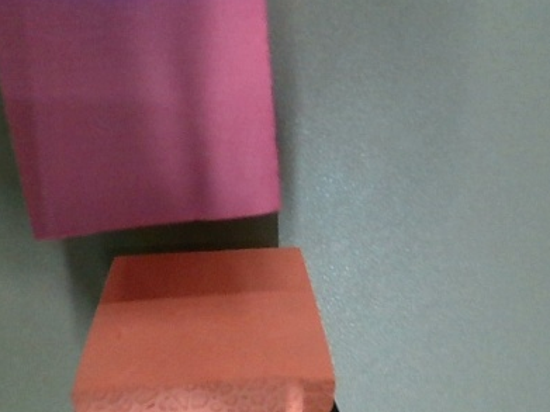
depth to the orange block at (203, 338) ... 13.2 centimetres.
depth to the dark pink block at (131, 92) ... 11.7 centimetres.
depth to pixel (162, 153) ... 12.2 centimetres.
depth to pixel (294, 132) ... 18.6 centimetres.
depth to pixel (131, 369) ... 12.1 centimetres.
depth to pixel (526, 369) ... 22.6 centimetres.
